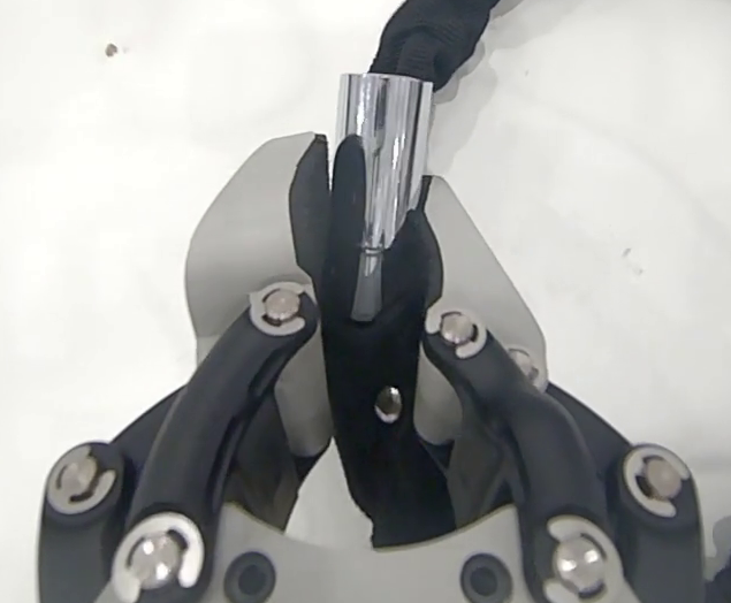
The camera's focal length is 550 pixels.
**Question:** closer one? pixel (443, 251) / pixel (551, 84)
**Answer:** Pixel (443, 251).

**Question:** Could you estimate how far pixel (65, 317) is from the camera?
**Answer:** 16.5 cm.

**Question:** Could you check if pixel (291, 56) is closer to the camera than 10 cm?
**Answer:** No.

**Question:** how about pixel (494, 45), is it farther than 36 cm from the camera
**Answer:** No.

